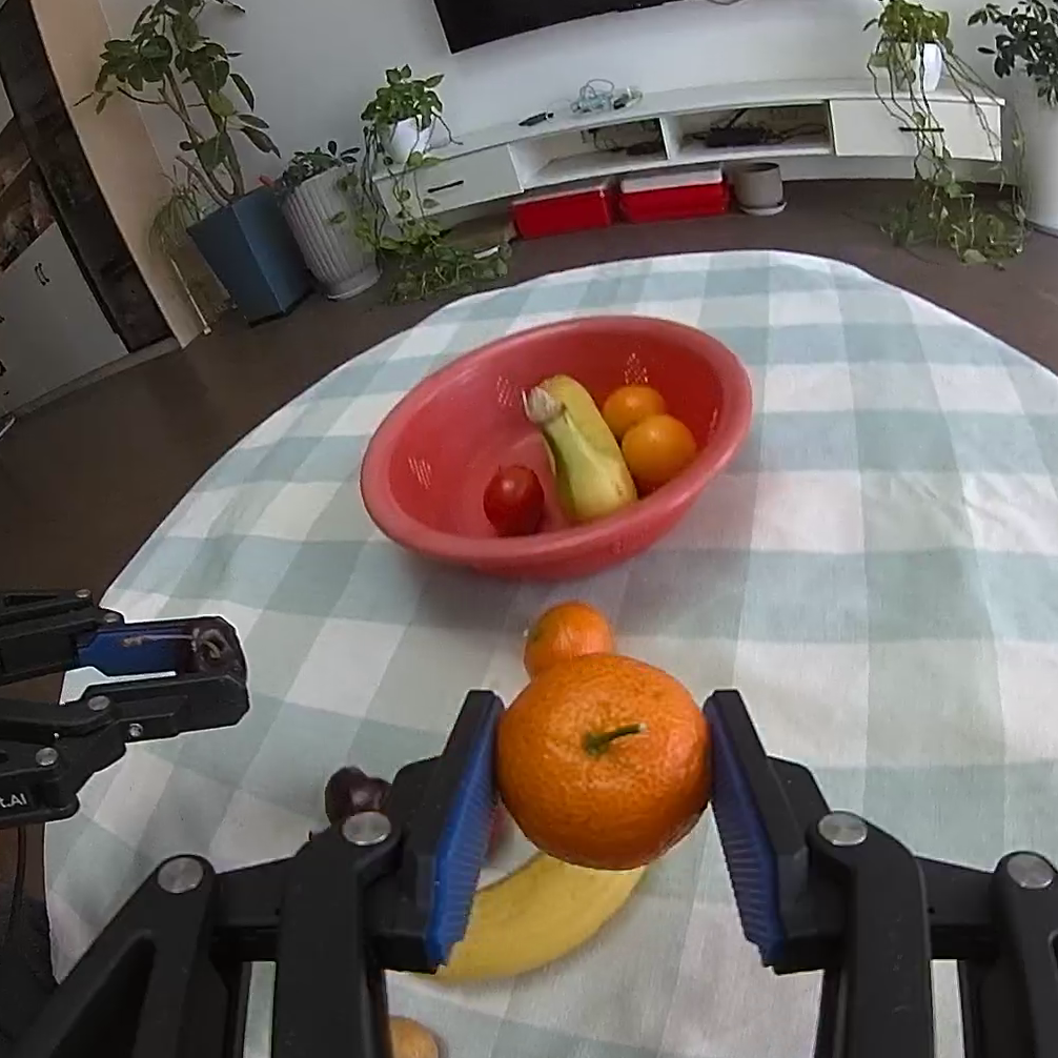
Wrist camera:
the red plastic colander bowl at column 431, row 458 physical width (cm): 18.4
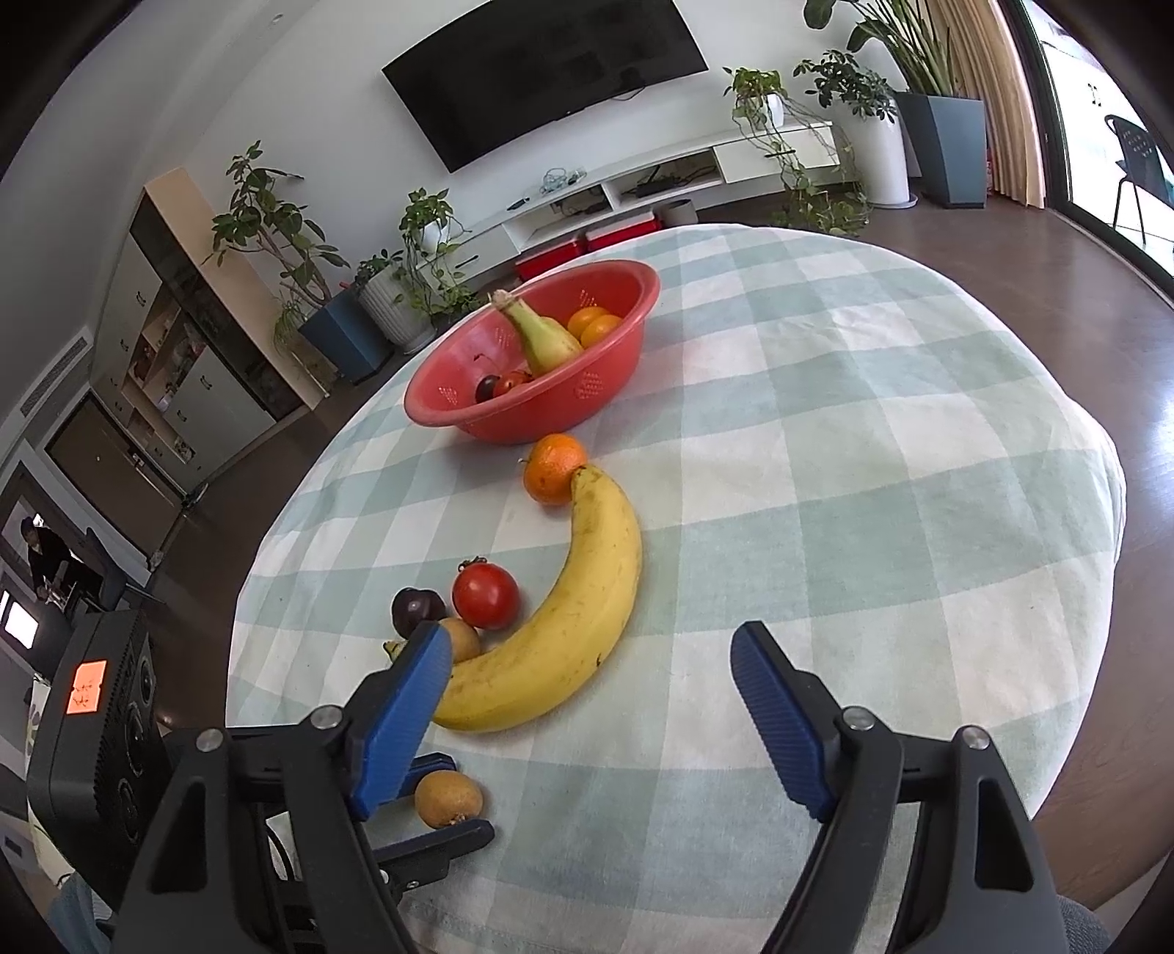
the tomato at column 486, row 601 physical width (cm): 3.1
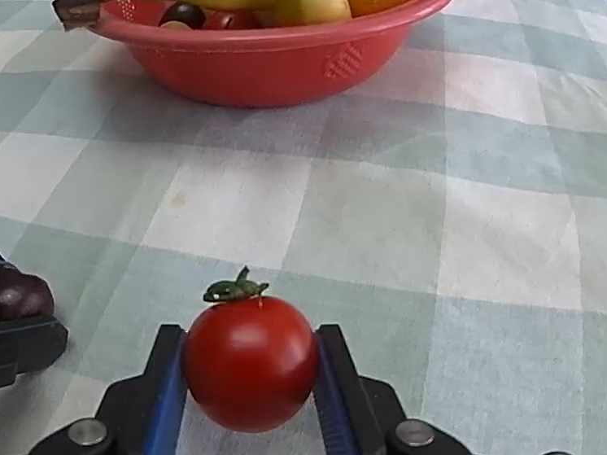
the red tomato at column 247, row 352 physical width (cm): 3.1
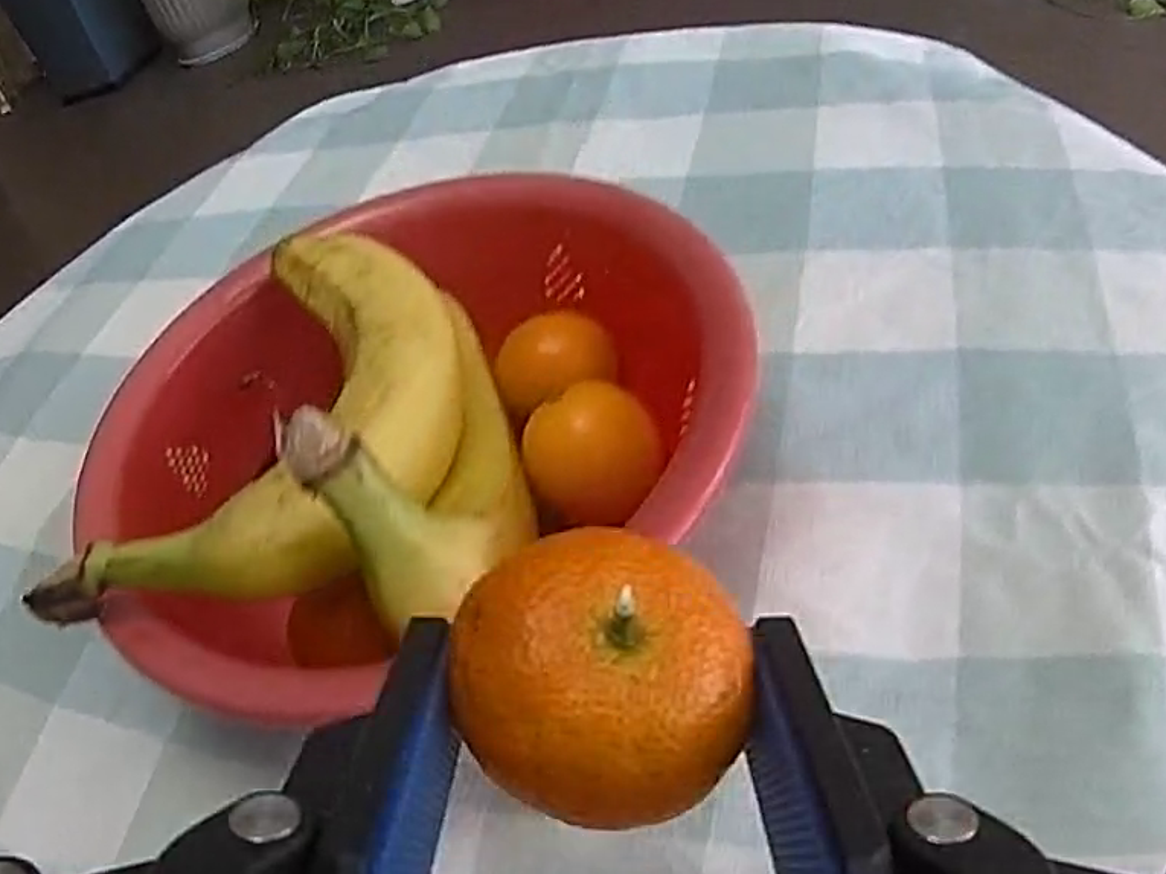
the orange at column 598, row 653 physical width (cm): 3.5
